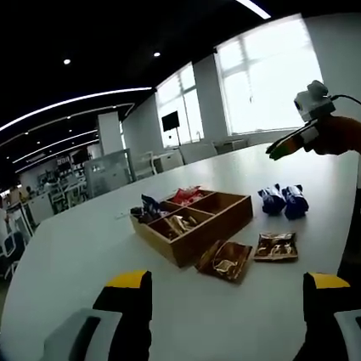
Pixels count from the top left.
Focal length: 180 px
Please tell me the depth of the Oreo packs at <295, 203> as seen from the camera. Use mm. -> around 287 mm
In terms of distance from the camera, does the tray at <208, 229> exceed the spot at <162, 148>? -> no
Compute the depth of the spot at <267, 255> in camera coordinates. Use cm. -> around 21.4 cm
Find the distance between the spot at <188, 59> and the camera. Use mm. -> around 3189 mm
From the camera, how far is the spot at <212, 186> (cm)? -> around 65.3 cm
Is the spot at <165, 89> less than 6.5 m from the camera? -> yes
